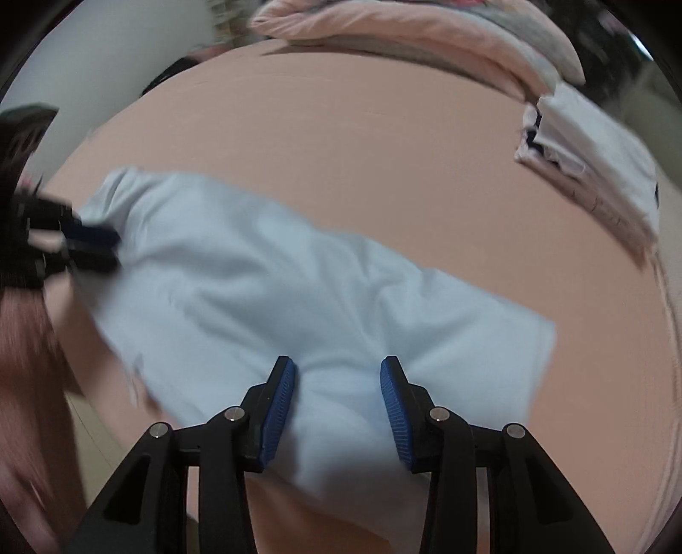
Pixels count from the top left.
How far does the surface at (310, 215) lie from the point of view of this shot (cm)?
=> About 18.8 centimetres.
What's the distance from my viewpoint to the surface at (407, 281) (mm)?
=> About 143 millimetres.
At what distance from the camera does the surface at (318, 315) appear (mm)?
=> About 134 millimetres.
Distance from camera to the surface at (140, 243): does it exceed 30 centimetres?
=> No.
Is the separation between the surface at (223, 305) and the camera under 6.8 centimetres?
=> No.
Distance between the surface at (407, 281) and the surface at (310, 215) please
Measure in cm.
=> About 9.0 centimetres.
